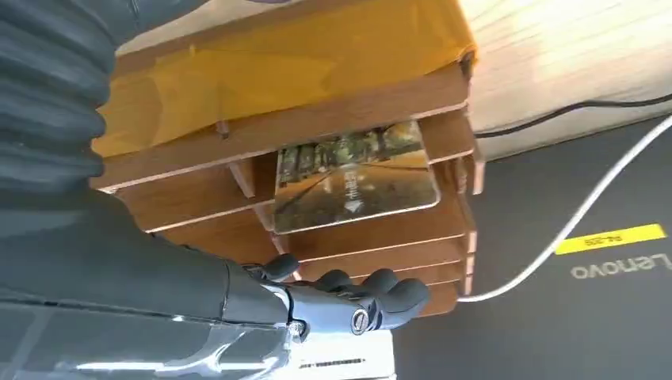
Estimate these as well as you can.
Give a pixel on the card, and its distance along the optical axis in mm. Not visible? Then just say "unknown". column 353, row 175, 118 millimeters
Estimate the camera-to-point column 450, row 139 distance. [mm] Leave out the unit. 142
